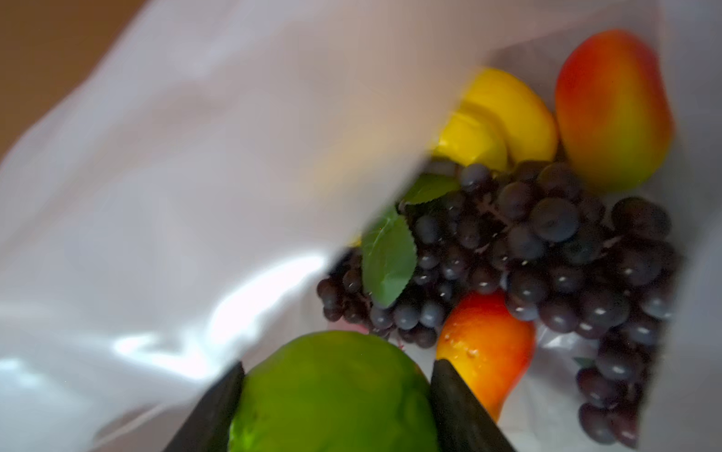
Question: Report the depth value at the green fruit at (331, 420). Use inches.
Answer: 2.7

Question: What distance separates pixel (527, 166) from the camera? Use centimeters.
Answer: 17.3

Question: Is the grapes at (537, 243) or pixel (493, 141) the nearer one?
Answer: grapes at (537, 243)

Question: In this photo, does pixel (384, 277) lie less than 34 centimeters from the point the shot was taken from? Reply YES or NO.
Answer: YES

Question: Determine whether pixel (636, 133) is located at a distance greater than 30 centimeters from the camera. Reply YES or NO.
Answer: NO

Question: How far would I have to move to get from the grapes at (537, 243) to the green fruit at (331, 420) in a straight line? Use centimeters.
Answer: 12.7

